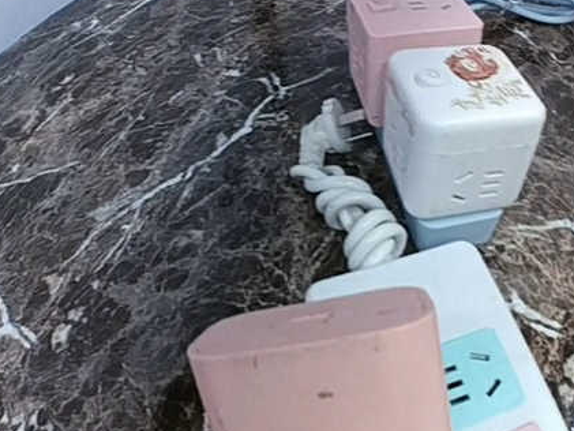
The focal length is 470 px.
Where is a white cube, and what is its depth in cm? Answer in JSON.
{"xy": [464, 123], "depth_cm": 16.8}
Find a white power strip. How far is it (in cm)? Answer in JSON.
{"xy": [503, 407], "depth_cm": 15.7}
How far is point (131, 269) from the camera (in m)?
0.236
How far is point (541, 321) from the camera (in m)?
0.208
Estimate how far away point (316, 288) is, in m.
0.192
